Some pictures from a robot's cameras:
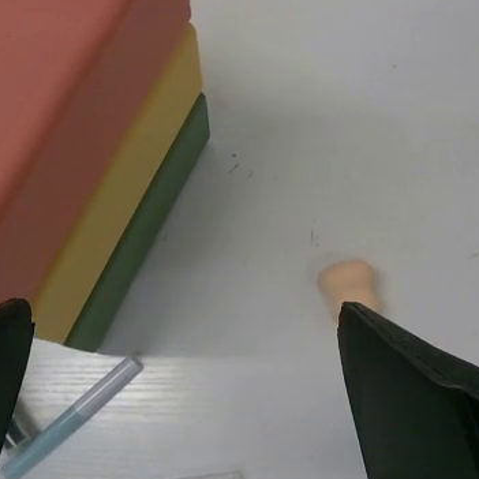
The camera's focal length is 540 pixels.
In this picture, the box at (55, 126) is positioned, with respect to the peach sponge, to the left.
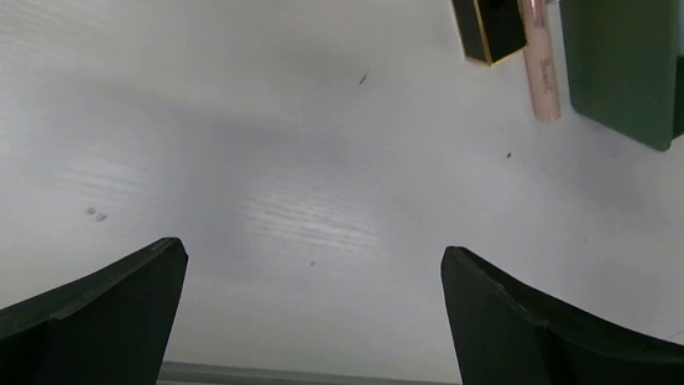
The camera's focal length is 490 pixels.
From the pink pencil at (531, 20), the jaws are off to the left as seen in the photo.
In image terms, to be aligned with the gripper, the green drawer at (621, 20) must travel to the left.
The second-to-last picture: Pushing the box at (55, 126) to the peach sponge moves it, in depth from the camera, farther
